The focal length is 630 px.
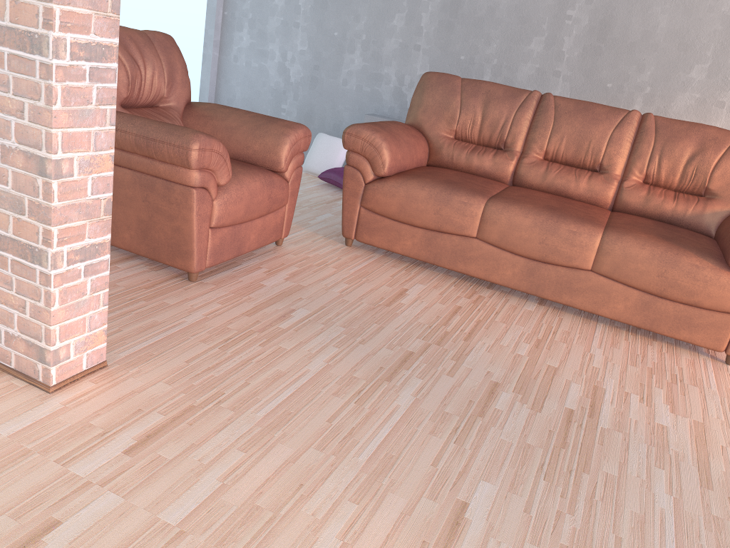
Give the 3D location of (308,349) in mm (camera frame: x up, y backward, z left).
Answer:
(-269, -2260, 203)

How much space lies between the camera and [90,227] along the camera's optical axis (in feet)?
5.60

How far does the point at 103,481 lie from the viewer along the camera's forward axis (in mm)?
1469

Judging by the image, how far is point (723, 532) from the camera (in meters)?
1.70

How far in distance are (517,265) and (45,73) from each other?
2.23m

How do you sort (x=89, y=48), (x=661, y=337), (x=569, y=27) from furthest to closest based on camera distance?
(x=569, y=27) > (x=661, y=337) > (x=89, y=48)

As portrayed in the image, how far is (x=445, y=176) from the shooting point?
11.2 ft

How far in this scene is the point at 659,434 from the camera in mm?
2133

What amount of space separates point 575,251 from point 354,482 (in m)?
1.77

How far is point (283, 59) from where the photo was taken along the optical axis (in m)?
5.22

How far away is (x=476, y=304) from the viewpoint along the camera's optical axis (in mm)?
2980

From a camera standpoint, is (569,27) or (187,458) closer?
(187,458)

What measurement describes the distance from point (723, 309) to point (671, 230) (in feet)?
1.74

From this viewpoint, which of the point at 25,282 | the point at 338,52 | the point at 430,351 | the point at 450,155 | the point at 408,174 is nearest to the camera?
the point at 25,282

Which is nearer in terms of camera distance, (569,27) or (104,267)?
(104,267)

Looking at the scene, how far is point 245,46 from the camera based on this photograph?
5335 mm

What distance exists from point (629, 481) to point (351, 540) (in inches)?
35.5

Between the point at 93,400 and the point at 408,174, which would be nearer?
the point at 93,400

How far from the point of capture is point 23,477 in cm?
144

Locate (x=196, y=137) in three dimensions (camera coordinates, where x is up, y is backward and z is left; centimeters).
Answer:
(51, -236, 63)

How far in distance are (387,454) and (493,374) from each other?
0.71 m

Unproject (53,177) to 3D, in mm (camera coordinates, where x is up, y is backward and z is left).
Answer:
(237, -1549, 763)

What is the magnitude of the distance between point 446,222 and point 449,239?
0.09 meters
